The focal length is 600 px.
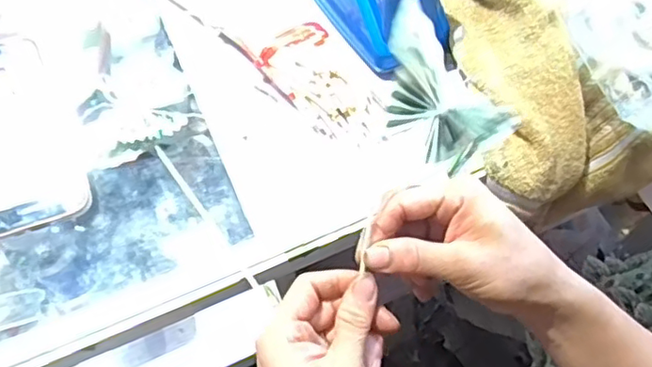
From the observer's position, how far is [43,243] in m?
0.505

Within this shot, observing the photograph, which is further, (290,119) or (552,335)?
(290,119)

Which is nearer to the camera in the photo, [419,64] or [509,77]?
[419,64]

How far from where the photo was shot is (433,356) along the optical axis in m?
1.041

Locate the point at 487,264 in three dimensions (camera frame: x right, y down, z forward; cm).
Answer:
(9.0, 4.5, 32.2)

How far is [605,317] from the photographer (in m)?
0.337

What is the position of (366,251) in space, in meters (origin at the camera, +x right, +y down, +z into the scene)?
(0.023, 0.039, 0.334)

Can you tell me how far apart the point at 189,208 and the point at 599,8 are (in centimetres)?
45.0

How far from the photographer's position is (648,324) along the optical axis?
0.727 m

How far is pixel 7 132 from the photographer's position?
0.446 metres

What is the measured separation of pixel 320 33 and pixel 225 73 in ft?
0.271

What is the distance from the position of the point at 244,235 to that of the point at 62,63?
194 millimetres

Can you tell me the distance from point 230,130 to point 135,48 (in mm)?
119

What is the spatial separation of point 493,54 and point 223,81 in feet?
0.695

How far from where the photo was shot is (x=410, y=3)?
0.330 metres

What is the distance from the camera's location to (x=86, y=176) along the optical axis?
0.444 m

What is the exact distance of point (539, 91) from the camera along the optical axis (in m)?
0.434

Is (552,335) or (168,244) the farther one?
(168,244)

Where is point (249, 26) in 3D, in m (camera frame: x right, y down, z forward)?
(-0.062, -0.130, 0.510)

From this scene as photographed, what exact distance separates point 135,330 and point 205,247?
0.070 m

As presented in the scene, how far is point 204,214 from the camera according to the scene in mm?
431
